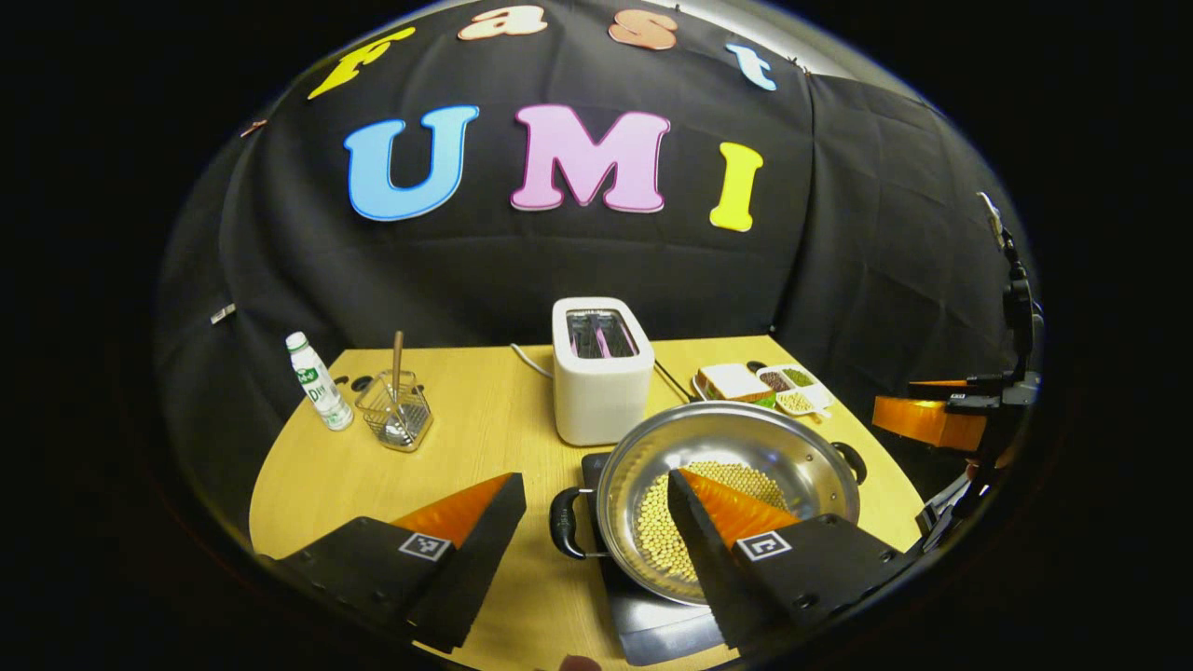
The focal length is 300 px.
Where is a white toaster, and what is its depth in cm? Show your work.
Location: (598, 399)
Edge pixels: (554, 372), (652, 369)
Apparent size = sqrt((652 - 554)**2 + (372 - 369)**2) = 98 px
Actual size ~ 11.7 cm
Depth = focal length * actual size / apparent size = 300 * 11.7 / 98 = 35.8 cm
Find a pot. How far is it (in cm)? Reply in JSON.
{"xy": [727, 431], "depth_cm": 31.3}
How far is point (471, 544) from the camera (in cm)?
7.4
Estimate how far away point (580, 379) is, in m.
0.351
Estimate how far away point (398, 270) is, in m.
0.597
